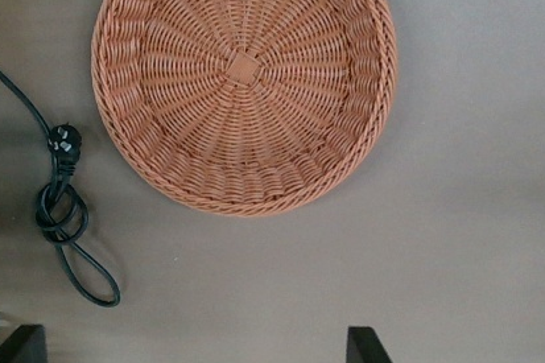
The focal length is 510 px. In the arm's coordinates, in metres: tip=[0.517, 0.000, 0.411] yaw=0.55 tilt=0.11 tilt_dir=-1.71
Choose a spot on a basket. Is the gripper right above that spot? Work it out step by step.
Basket: pixel (243, 58)
Spot straight below the gripper: (250, 127)
Offset right in the picture ≈ -0.007 m
Offset up in the picture ≈ 0.071 m
Picture right, in the arm's axes = (cos(yaw), sin(yaw)) = (cos(0.55), sin(0.55)) = (0.853, 0.523)
Picture up, in the arm's axes = (-sin(yaw), cos(yaw)) = (-0.523, 0.853)
Move = offset right · picture right + offset up · picture up = -0.007 · (0.853, 0.523) + 0.071 · (-0.523, 0.853) = (-0.043, 0.057) m
New position = tip + move = (0.517, 0.000) + (-0.043, 0.057) = (0.474, 0.057) m
Length of the move = √((-0.043)² + 0.057²) = 0.071 m
Lined up (within 0.02 m)? 0.071 ≥ 0.02, so no
